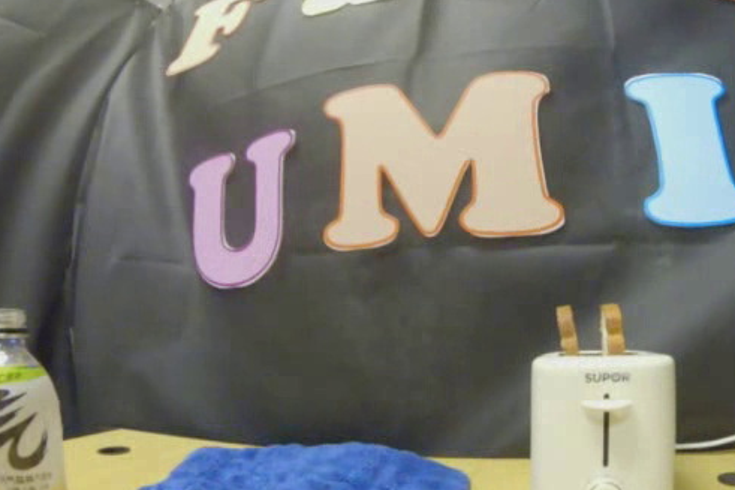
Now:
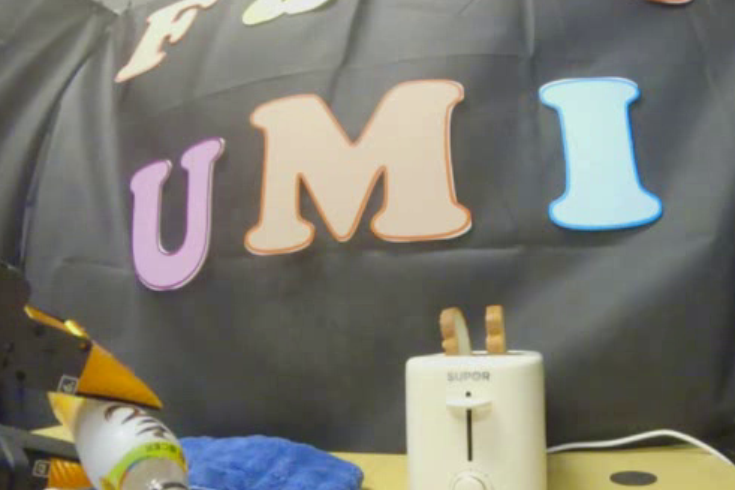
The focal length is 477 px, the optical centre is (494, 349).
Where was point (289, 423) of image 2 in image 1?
[372, 427]
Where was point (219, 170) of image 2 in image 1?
[290, 162]
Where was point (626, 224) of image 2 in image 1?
[722, 221]
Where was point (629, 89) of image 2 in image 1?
[714, 85]
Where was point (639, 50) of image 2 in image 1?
[717, 46]
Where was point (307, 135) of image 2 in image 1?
[387, 126]
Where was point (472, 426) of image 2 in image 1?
[608, 429]
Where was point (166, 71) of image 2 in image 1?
[223, 63]
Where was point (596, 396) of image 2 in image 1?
[697, 396]
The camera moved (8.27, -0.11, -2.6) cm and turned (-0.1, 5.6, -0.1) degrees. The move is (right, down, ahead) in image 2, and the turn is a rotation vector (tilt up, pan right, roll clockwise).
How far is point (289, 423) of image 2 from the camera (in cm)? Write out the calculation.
Same point in image 1: (372, 427)
Lens distortion: too large to triangulate
Estimated depth ≈ 82.3 cm
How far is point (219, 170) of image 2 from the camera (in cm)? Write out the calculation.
Same point in image 1: (290, 162)
Lens distortion: too large to triangulate
Estimated depth ≈ 78.5 cm
